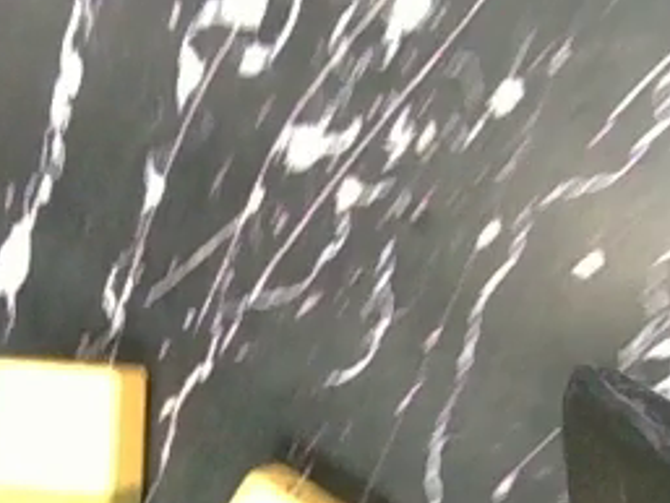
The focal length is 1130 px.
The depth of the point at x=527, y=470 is 29.2 centimeters.
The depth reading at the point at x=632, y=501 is 12.0 centimeters.
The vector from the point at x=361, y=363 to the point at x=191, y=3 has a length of 11.5 centimeters.
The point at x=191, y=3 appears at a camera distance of 32.7 centimeters.
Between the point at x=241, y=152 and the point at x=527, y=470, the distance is 11.7 centimeters.
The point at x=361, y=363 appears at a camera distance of 30.6 centimeters.
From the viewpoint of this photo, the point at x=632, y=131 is 29.2 centimeters away.
